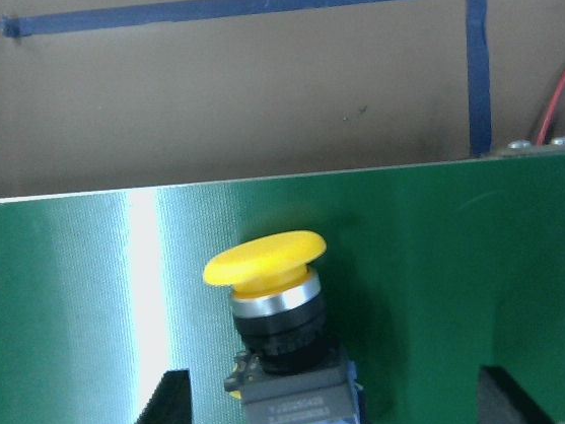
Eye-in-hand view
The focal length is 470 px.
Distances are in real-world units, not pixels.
Question: From pixel (555, 195), how far is pixel (149, 71)?
Answer: ~19.5 cm

Question: How far is pixel (434, 21) from where the picture was taken?
Answer: ~22.5 cm

Question: the depth at pixel (555, 195)?
Answer: ~15.6 cm

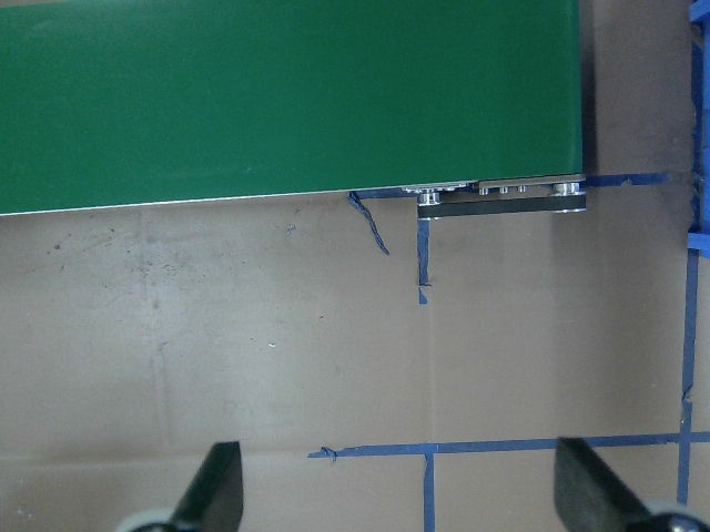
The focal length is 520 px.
Question: From pixel (665, 256), how far is pixel (498, 44)?
Answer: ~24.3 cm

Question: How far is pixel (615, 170) from where the picture was taken?
Answer: ~44.7 cm

Question: the depth at pixel (665, 256)?
Answer: ~45.6 cm

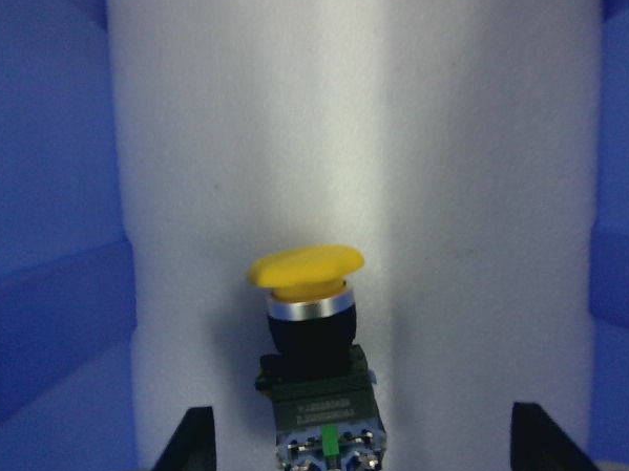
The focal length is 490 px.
Question: From pixel (68, 162), how far is pixel (454, 412)?
Answer: ~16.1 cm

Question: How far is pixel (180, 449) from where the picture was taken?
Answer: ~12.0 cm

Question: the depth at pixel (68, 162)?
Answer: ~14.2 cm

